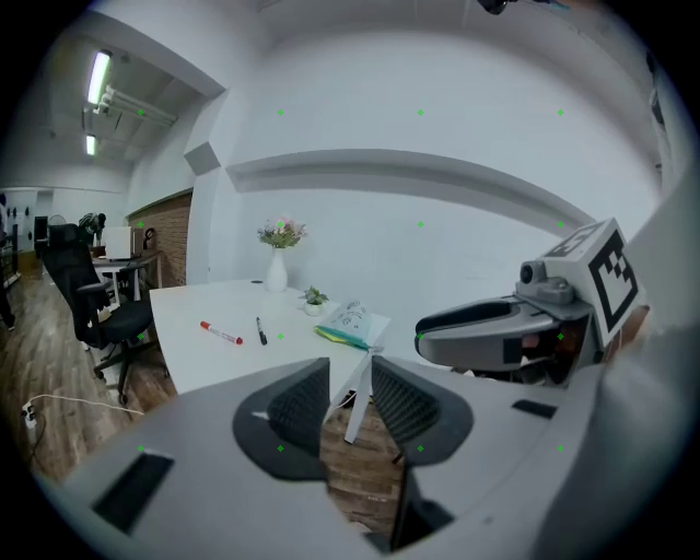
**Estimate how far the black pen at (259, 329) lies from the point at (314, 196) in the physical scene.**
I'd say 81.6 cm.

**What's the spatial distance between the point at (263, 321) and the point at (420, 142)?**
Somewhere around 93.7 cm.

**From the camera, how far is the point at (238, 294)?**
Maybe 60.6 cm.

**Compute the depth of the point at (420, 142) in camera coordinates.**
Somewhere near 58.0 cm.

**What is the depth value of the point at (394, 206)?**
It's roughly 80.1 cm from the lens.

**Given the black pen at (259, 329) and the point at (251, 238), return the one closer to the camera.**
It's the black pen at (259, 329).

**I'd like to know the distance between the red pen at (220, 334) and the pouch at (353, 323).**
~33.7 cm

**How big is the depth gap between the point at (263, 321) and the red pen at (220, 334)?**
It's 12.5 cm farther away.

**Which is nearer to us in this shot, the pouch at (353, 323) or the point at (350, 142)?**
The pouch at (353, 323) sits closer.

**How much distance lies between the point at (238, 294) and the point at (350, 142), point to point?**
Just about 85.7 cm.

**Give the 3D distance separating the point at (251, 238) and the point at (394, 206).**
Roughly 98.9 cm in a straight line.

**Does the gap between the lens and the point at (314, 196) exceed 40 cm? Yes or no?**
yes

